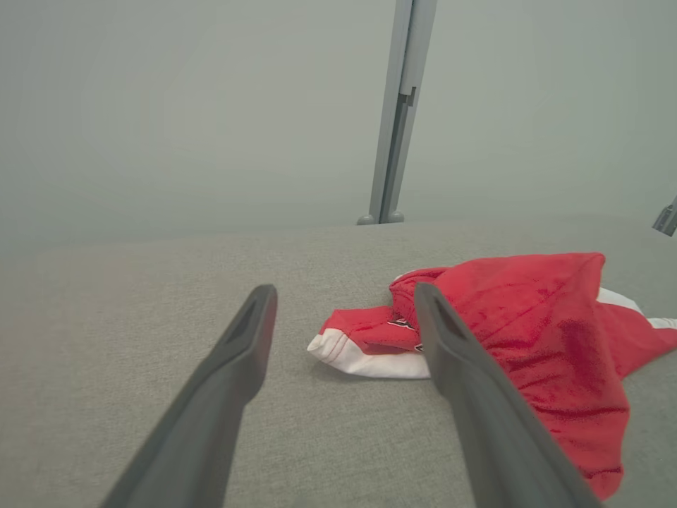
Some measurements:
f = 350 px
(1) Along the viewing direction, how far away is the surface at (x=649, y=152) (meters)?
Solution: ~0.906 m
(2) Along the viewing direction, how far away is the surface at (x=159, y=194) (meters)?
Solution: ~0.638 m
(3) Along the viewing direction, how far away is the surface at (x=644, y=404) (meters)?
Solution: ~0.242 m
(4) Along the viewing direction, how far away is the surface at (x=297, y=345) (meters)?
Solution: ~0.270 m
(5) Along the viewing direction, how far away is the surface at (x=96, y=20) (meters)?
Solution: ~0.490 m
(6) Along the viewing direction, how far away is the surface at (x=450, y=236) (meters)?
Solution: ~0.455 m
